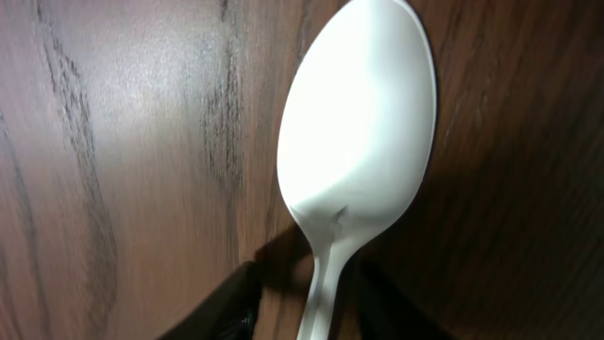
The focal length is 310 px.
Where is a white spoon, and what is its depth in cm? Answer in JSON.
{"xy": [357, 132], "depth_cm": 7.4}
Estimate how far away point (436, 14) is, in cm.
6.7
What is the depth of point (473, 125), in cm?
7.6
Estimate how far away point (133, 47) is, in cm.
7.5
